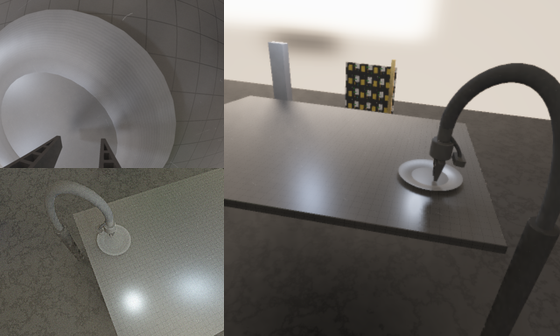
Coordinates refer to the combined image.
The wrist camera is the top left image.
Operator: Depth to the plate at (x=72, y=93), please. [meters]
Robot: 0.100 m
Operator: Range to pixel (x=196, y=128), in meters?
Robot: 0.113 m
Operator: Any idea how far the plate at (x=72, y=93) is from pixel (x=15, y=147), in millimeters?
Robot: 123 mm
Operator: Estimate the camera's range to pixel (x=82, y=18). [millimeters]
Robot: 79 mm
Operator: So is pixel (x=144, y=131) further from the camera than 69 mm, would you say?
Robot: yep
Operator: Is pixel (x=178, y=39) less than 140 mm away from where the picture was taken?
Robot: yep
